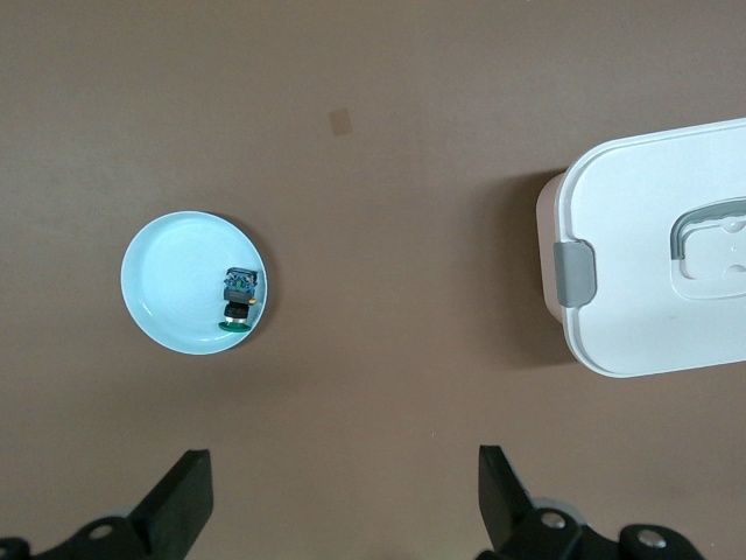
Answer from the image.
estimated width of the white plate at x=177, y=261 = 18.4 cm.
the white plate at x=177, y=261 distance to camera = 58.2 cm.
